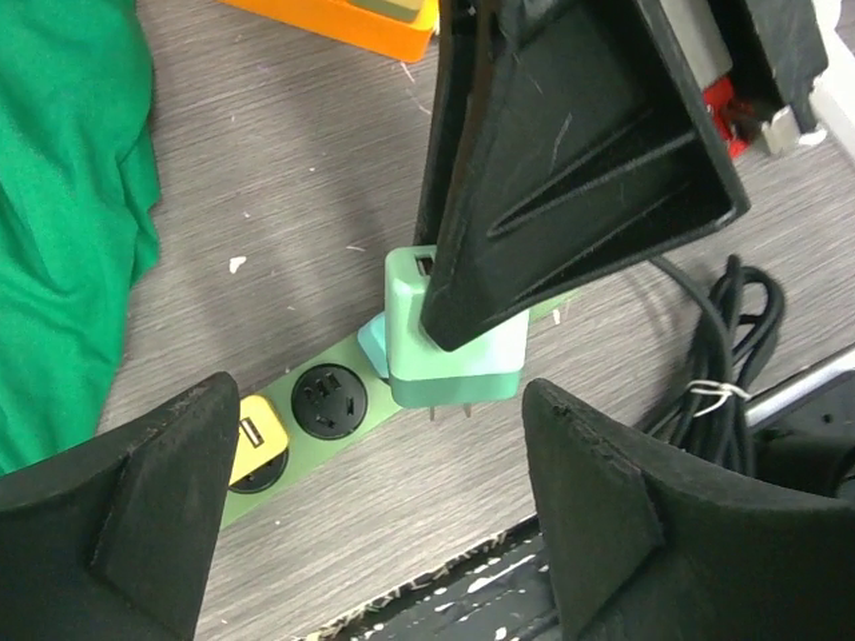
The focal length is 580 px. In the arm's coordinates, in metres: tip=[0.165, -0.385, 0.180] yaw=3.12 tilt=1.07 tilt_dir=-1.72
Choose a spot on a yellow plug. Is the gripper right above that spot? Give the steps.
Yellow plug: at (265, 441)
Going straight down, the gripper lands at: (321, 411)
Gap right in the picture ~ -0.027 m
Gap up in the picture ~ -0.014 m
Picture right, in the arm's axes = (cos(yaw), sin(yaw)) = (cos(3.12), sin(3.12)) = (-1.000, 0.022)
Picture up, in the arm's axes = (-sin(yaw), cos(yaw)) = (-0.022, -1.000)
Move = gap right * picture right + gap up * picture up = -0.027 * (-1.000, 0.022) + (-0.014) * (-0.022, -1.000) = (0.027, 0.013) m
New position = tip + move = (0.165, -0.385) + (0.027, 0.013) = (0.192, -0.372) m
Distance to move = sqrt(0.027**2 + 0.013**2) = 0.030 m
Lined up (within 0.02 m)? 0.030 >= 0.02, so no
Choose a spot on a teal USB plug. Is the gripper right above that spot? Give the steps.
Teal USB plug: at (473, 374)
Going straight down, the gripper lands at: (321, 411)
Gap right in the picture ~ 0.032 m
Gap up in the picture ~ 0.007 m
Picture right, in the arm's axes = (cos(yaw), sin(yaw)) = (cos(3.12), sin(3.12)) = (-1.000, 0.022)
Picture up, in the arm's axes = (-sin(yaw), cos(yaw)) = (-0.022, -1.000)
Move = gap right * picture right + gap up * picture up = 0.032 * (-1.000, 0.022) + 0.007 * (-0.022, -1.000) = (-0.032, -0.006) m
New position = tip + move = (0.165, -0.385) + (-0.032, -0.006) = (0.133, -0.391) m
Distance to move = sqrt((-0.032)**2 + (-0.006)**2) = 0.033 m
Lined up (within 0.02 m)? 0.033 >= 0.02, so no
